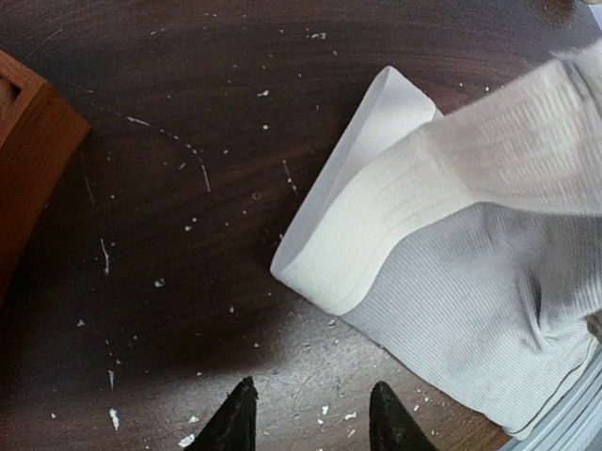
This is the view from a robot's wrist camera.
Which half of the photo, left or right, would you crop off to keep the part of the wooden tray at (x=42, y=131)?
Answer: right
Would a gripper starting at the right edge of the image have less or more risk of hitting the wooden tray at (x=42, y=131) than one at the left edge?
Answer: less
